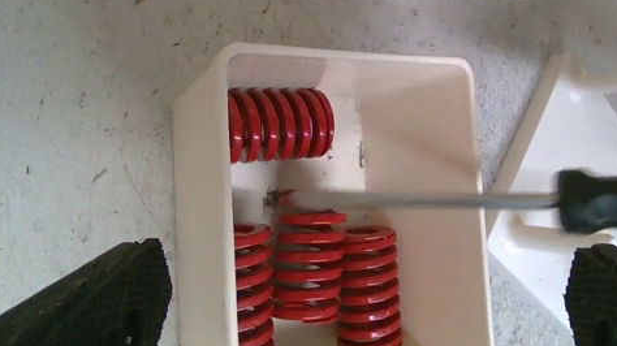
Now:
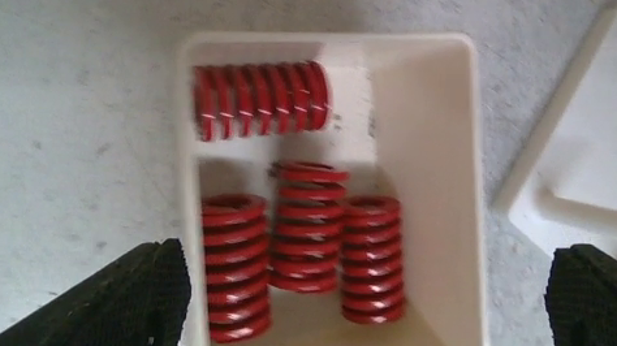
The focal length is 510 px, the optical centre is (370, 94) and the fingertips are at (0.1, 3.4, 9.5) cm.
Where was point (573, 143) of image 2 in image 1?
[537, 175]
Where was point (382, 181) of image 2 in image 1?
[372, 211]
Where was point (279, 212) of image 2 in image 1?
[278, 242]
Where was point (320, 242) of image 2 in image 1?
[321, 271]
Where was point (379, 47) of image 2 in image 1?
[379, 74]
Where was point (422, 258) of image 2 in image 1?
[418, 285]
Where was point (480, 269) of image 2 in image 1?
[485, 288]
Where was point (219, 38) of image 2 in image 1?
[252, 50]
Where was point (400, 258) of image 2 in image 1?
[397, 286]
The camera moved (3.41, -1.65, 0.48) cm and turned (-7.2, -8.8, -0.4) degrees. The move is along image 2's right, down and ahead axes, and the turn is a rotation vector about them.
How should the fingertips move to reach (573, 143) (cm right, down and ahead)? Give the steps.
In image 1: (537, 175)
Lens distortion: small
With the camera's turn undone = (537, 175) rotated by (7.2, 8.8, 0.4) degrees = (626, 115)
Parallax in x = 626 - 573 = 53 px
Pixels from centre = 626 - 370 = 256 px
Depth = (focal length * move right - pixels from centre * move ahead) / parallax = (510 * 3.41 - 256 * 0.48) / 53 = (1739.1 - 122.88) / 53 = 1616.22 / 53 = 30.5 cm
Right of the camera = (x - centre x) * depth / focal length = (573 - 370) * 30.5 / 510 = 12.1 cm
Down from the camera = (y - centre y) * depth / focal length = (143 - 94) * 30.5 / 510 = 2.9 cm
From the fingertips = (right, down, depth) - fingertips = (12.1, 2.9, 30.5) - (0.1, 3.4, 9.5) = (12.0, -0.5, 21.0) cm
If I closed now, would that point be between the fingertips? no
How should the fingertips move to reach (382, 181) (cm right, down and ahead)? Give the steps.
In image 1: (372, 211)
Lens distortion: small
With the camera's turn undone = (372, 211) rotated by (7.2, 8.8, 0.4) degrees = (450, 146)
Parallax in x = 450 - 382 = 68 px
Pixels from centre = 450 - 370 = 80 px
Depth = (focal length * move right - pixels from centre * move ahead) / parallax = (510 * 3.41 - 80 * 0.48) / 68 = (1739.1 - 38.4) / 68 = 1700.7 / 68 = 25.0 cm
Right of the camera = (x - centre x) * depth / focal length = (382 - 370) * 25.0 / 510 = 0.6 cm
Down from the camera = (y - centre y) * depth / focal length = (181 - 94) * 25.0 / 510 = 4.3 cm
From the fingertips = (right, down, depth) - fingertips = (0.6, 4.3, 25.0) - (0.1, 3.4, 9.5) = (0.5, 0.9, 15.5) cm
If I closed now, would that point be between the fingertips? no
